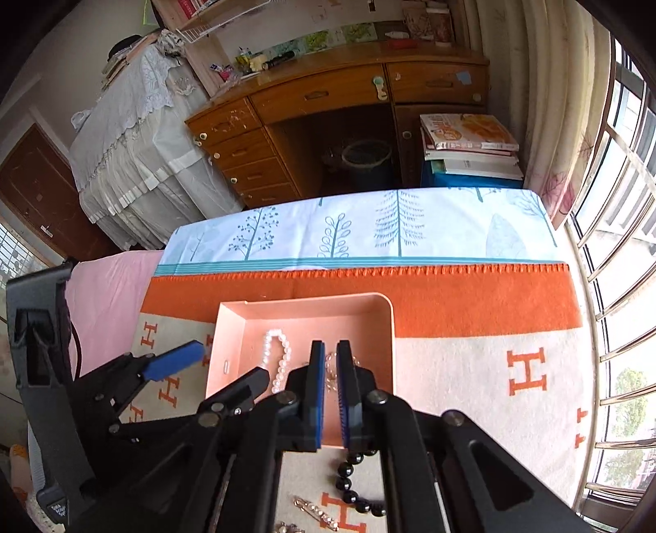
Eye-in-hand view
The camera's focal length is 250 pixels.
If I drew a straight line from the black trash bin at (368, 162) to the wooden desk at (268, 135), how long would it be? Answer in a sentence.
That's roughly 45.1 cm.
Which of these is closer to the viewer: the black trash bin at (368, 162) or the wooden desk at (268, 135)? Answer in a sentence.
That's the wooden desk.
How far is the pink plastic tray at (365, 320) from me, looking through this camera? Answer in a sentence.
The pink plastic tray at (365, 320) sits about 24.5 cm away.
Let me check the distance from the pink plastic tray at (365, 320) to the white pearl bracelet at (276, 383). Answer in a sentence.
My estimate is 11.1 cm.
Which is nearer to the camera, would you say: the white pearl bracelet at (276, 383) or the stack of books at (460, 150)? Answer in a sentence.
The white pearl bracelet is closer.
